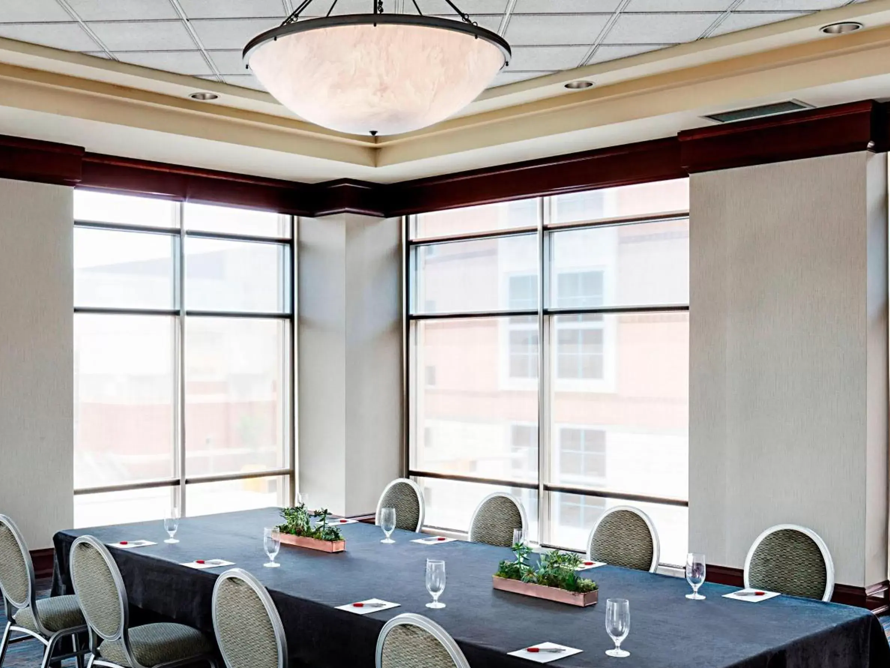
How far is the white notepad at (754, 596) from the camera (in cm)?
398.0
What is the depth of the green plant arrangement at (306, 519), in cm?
523.8
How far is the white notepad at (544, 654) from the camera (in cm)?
314.8
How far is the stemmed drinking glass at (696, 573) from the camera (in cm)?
382.8
